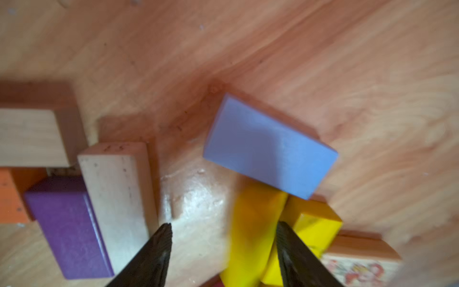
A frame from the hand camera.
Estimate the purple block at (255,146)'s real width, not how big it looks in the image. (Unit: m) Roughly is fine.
approximately 0.03 m

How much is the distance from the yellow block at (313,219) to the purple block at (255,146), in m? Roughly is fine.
approximately 0.06 m

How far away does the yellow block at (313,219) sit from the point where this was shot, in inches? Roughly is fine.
approximately 4 in

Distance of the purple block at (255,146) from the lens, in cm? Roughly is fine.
approximately 7 cm

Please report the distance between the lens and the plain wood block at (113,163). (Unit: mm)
approximately 73 mm

